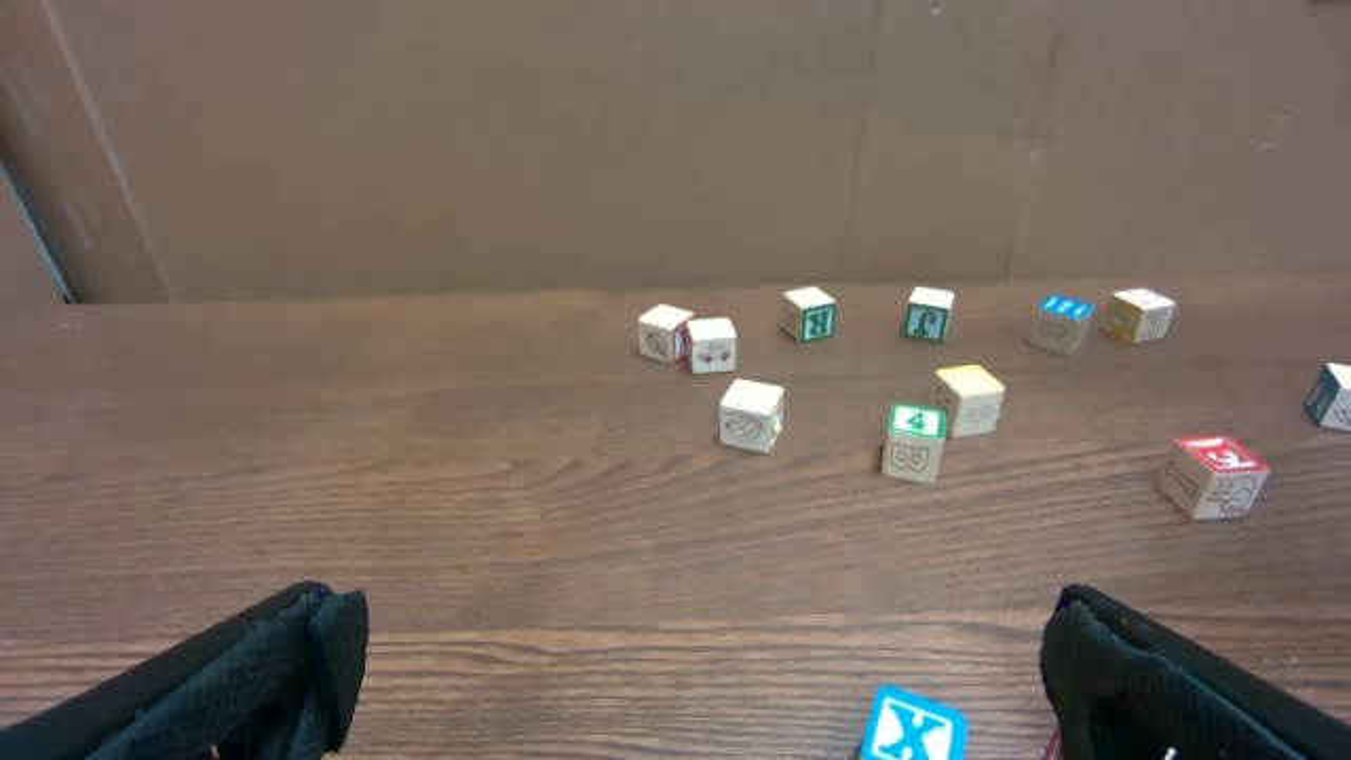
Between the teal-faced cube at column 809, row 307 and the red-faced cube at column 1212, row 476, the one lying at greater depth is the teal-faced cube.
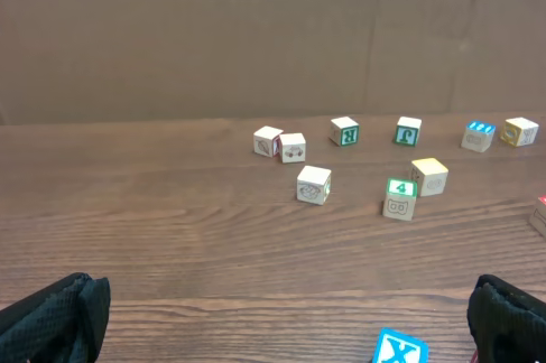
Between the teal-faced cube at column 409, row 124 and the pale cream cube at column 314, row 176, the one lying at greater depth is the teal-faced cube.
